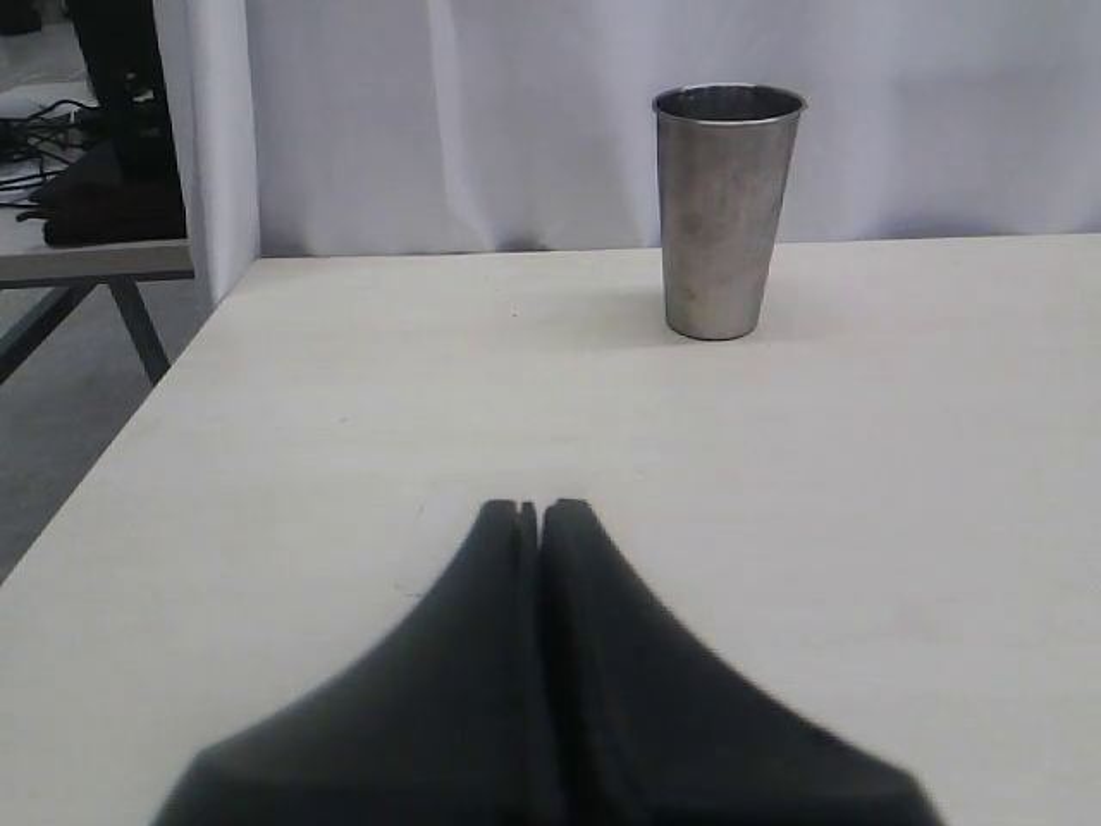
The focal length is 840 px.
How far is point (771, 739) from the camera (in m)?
0.062
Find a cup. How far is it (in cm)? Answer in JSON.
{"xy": [725, 205], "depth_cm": 49.5}
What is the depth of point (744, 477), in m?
0.430
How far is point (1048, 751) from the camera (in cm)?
29.4
